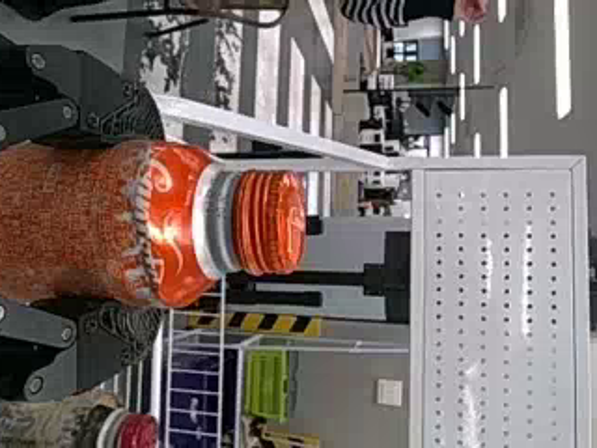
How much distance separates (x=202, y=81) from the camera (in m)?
2.52

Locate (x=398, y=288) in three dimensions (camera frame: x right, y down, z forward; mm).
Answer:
(340, 219, 1365)

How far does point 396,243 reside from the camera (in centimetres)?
147.6

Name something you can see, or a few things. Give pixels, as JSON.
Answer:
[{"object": "orange bottle", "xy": [178, 224]}]

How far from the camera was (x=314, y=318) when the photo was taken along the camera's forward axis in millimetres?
2150

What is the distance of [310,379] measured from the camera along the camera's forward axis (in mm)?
2126

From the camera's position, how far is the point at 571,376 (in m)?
0.43

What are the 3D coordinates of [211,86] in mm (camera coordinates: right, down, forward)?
(-564, -896, 2644)

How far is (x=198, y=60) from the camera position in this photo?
2.46 metres

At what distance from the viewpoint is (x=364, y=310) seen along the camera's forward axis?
6.674 feet

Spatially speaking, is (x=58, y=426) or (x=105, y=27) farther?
(x=105, y=27)

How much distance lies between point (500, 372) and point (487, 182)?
0.717 feet

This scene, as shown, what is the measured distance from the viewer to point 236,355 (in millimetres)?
1948

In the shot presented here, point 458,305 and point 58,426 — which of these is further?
point 458,305

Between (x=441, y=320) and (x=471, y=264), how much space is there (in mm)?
74

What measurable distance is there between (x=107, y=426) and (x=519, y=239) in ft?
1.46

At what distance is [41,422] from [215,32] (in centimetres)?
277.4

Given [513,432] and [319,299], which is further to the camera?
[319,299]
